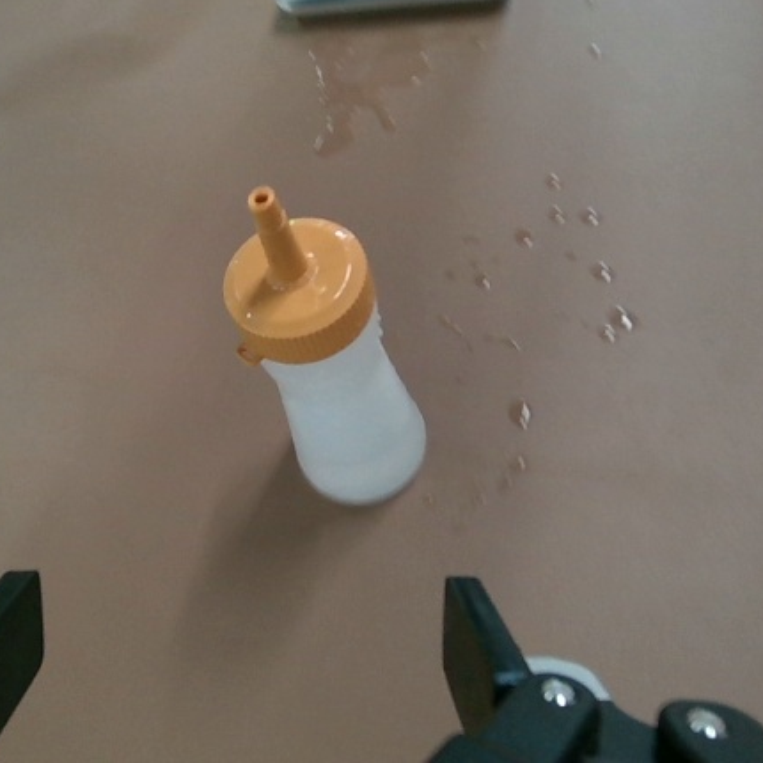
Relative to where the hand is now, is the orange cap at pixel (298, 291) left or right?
Easy: right.
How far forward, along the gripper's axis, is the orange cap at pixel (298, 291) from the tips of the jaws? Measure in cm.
Around 9.3 cm to go.
